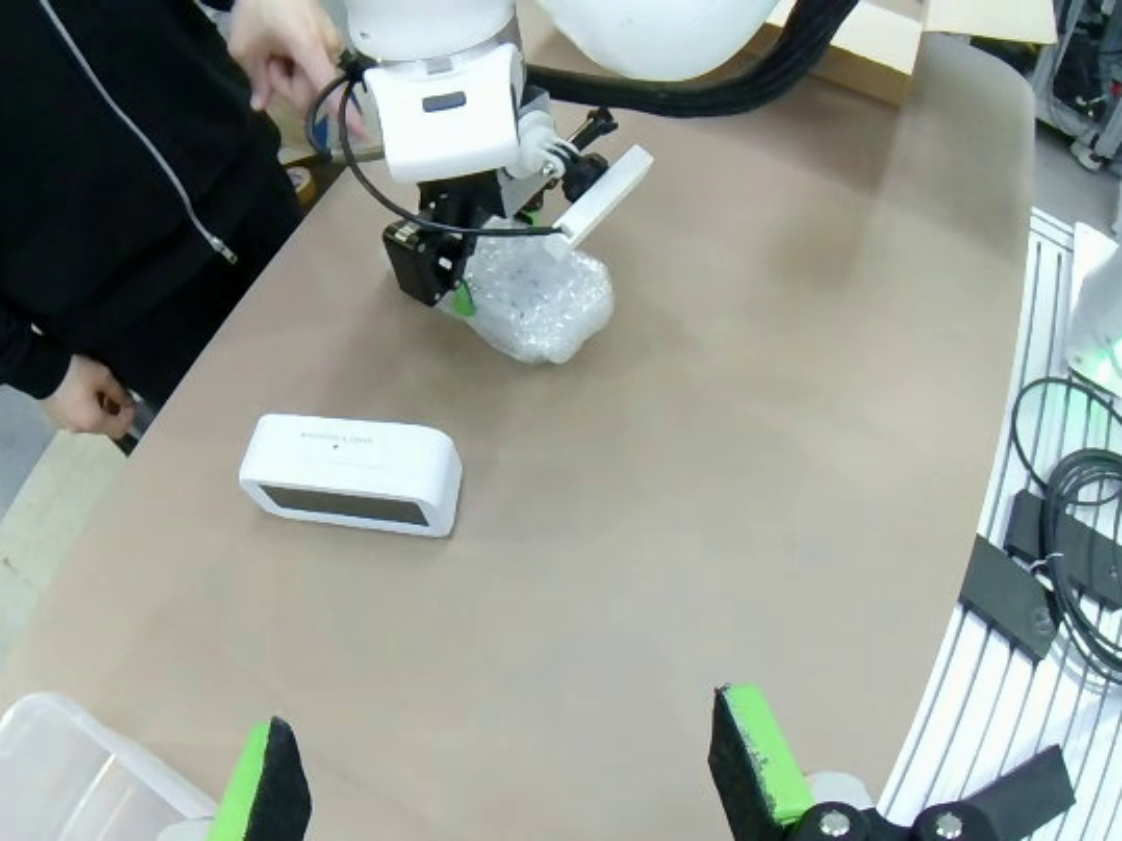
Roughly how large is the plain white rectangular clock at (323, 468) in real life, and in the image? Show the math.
Real size ~ 13.8 cm
Endpoints: (243, 458), (458, 485)
Apparent size = sqrt((458 - 243)**2 + (485 - 458)**2) = 217 px
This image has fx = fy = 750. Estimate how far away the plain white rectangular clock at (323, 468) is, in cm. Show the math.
Distance from the camera = focal length * real size / apparent size = 750 * 13.8 / 217 = 47.7 cm
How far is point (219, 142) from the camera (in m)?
0.62
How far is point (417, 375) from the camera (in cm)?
54.9
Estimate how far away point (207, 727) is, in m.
0.48
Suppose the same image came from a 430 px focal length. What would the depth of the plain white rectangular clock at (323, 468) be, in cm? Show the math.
Distance from the camera = focal length * real size / apparent size = 430 * 13.8 / 217 = 27.3 cm
